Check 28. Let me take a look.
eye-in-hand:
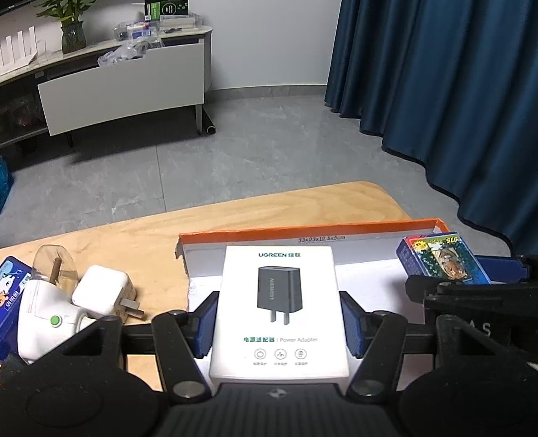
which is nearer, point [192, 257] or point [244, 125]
Point [192, 257]

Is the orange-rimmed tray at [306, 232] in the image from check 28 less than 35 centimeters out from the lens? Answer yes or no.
Yes

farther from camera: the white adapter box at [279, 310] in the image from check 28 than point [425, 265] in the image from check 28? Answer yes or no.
No

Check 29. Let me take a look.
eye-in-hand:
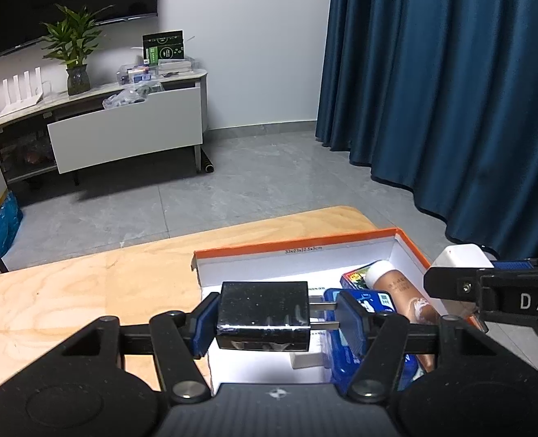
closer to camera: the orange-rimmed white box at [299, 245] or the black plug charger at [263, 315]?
The black plug charger

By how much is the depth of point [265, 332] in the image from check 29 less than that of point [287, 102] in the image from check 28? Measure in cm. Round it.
146 centimeters

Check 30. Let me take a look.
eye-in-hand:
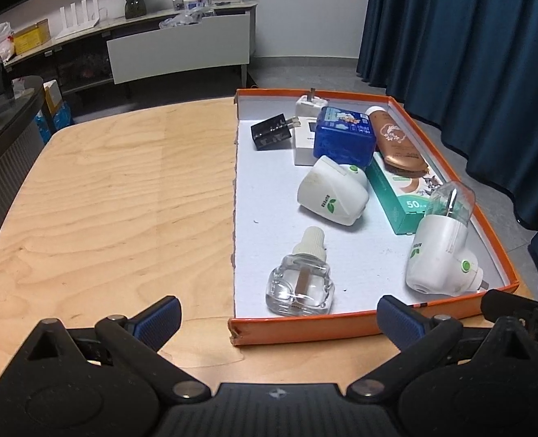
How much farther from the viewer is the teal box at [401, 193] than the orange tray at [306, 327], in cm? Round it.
9 centimeters

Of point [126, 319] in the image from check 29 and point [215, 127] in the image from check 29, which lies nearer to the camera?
Point [126, 319] in the image from check 29

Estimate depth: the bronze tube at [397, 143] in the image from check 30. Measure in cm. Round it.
31 centimeters

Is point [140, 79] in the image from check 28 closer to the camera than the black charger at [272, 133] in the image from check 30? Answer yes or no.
No

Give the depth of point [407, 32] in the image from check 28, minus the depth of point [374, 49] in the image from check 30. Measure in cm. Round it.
-45 centimeters

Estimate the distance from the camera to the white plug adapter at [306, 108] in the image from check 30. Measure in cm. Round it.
39 centimeters

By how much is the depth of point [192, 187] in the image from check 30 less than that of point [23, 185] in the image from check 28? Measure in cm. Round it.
62 centimeters

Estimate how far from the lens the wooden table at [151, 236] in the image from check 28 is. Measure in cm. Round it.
28 centimeters

